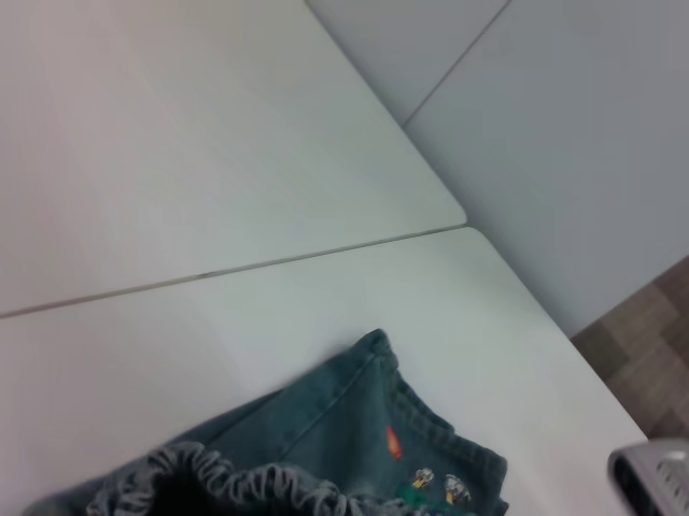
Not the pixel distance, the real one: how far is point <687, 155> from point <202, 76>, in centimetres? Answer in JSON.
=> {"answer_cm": 54.3}
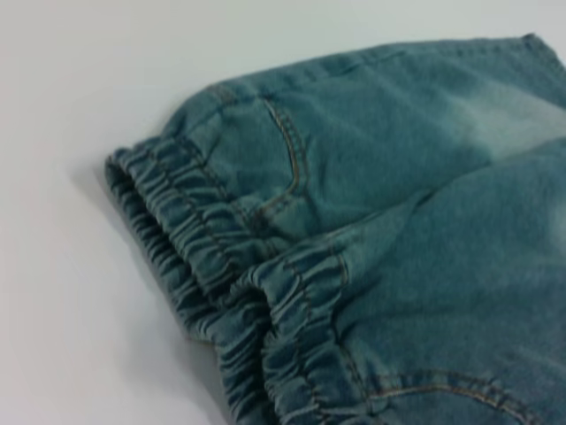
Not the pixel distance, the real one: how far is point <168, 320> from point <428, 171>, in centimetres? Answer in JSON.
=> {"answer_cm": 19.3}
